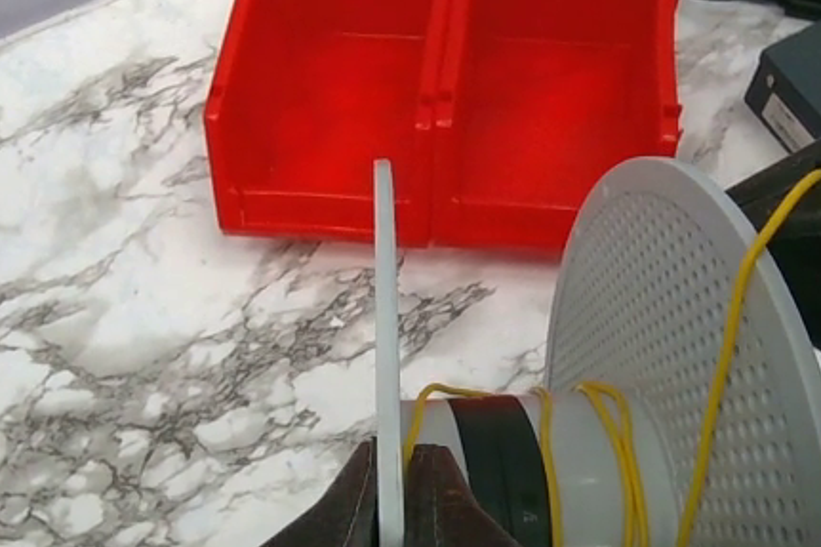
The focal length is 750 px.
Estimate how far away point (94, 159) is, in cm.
48.3
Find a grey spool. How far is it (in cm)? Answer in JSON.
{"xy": [660, 239], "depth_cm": 17.2}
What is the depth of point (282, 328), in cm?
43.2
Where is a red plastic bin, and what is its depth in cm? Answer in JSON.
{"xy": [326, 75], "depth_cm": 48.5}
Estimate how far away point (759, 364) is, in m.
0.131
